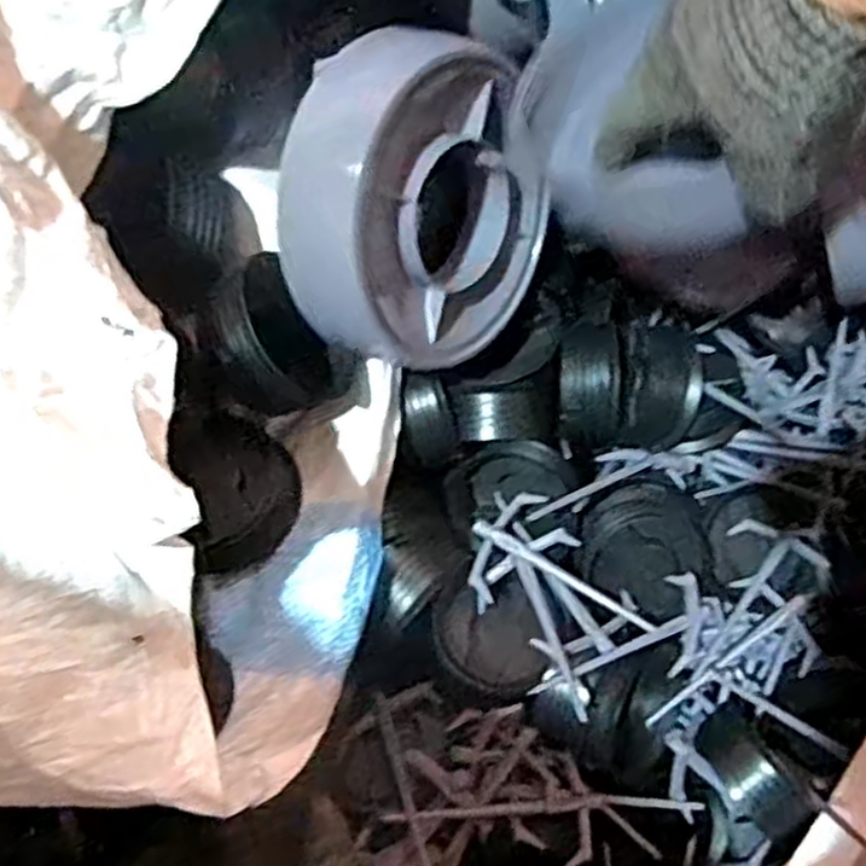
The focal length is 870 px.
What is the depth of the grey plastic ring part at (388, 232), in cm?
42.3
